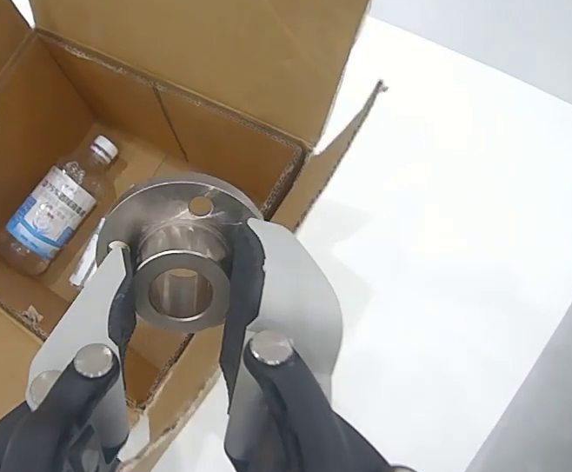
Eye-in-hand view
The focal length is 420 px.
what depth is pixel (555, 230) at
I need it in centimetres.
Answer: It's 48.3cm away.
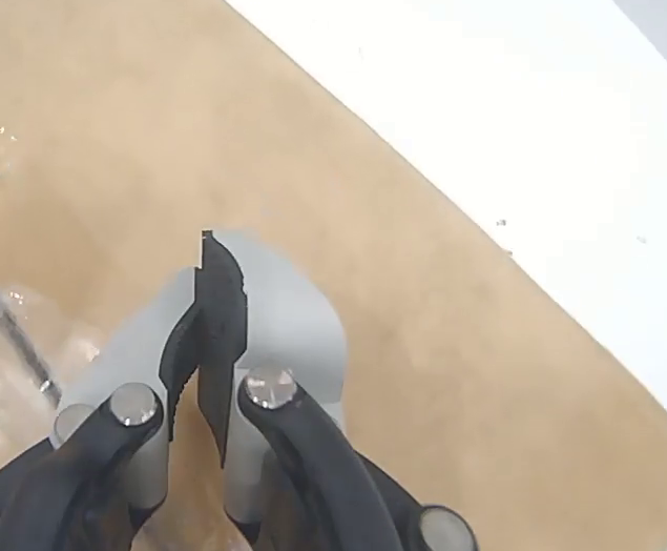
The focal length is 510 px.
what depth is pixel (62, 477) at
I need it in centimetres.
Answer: It's 6.5cm away.
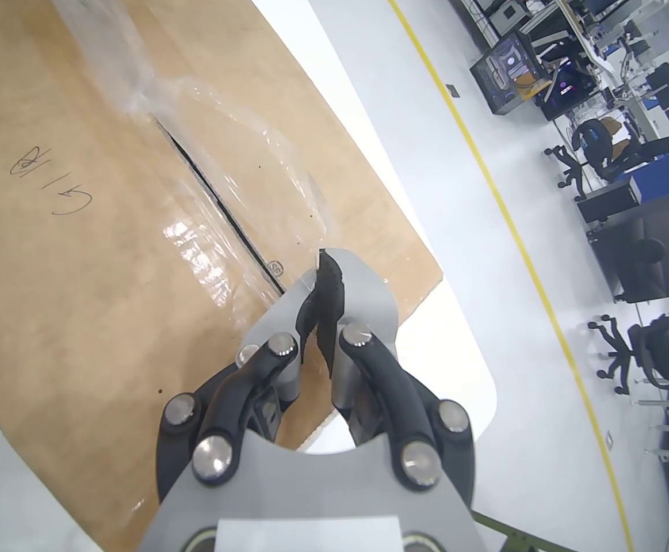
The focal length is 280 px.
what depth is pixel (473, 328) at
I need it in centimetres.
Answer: It's 161.8cm away.
